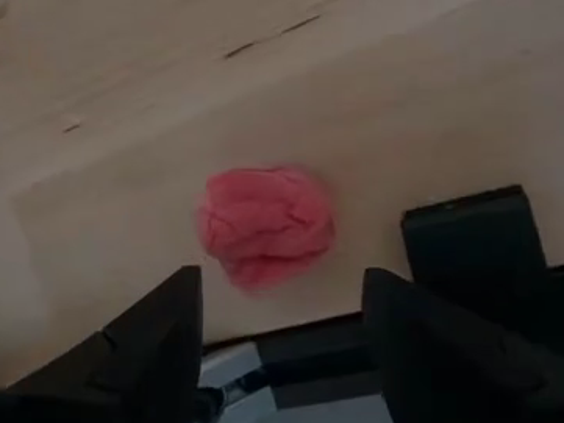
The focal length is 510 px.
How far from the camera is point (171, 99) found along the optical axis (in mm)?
137

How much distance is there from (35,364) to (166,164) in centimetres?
8.7

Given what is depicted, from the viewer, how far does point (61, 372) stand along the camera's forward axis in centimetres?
6.0

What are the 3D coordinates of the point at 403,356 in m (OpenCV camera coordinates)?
(0.020, 0.024, 0.087)

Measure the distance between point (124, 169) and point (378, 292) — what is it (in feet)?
0.276

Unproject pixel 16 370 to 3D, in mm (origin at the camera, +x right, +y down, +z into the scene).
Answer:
(-92, 55, 168)

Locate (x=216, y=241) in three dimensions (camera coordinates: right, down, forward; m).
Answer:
(-0.018, 0.008, 0.136)

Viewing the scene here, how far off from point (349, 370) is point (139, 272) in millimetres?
66

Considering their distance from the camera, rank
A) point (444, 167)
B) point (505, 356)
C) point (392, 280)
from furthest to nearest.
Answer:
point (444, 167) > point (392, 280) > point (505, 356)

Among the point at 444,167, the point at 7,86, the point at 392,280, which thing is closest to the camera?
the point at 392,280

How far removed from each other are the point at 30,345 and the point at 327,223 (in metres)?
0.111

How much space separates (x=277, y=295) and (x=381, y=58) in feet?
0.218

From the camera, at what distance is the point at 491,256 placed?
11.9cm

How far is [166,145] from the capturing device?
0.457ft

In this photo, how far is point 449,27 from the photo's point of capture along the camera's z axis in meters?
0.117

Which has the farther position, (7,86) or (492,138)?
(7,86)

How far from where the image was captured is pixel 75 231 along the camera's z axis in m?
0.152

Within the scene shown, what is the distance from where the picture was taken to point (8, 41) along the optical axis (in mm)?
147

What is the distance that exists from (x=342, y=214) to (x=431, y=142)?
27mm

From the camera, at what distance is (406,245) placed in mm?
124

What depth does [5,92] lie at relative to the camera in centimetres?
15.0

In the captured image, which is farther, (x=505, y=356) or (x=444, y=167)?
(x=444, y=167)

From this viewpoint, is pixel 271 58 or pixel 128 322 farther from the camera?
pixel 271 58
